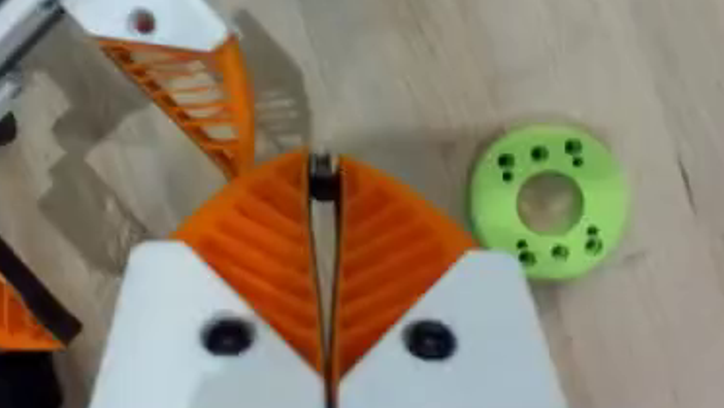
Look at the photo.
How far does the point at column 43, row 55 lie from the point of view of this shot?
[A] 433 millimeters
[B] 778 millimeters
A
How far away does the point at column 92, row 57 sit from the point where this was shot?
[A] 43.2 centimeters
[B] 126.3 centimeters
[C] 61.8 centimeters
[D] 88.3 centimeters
A
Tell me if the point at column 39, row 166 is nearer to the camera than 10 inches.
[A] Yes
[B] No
B
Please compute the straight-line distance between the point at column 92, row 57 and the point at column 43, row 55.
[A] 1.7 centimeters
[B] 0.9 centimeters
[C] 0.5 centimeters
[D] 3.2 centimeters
D
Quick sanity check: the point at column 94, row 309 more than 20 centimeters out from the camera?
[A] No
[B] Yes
B
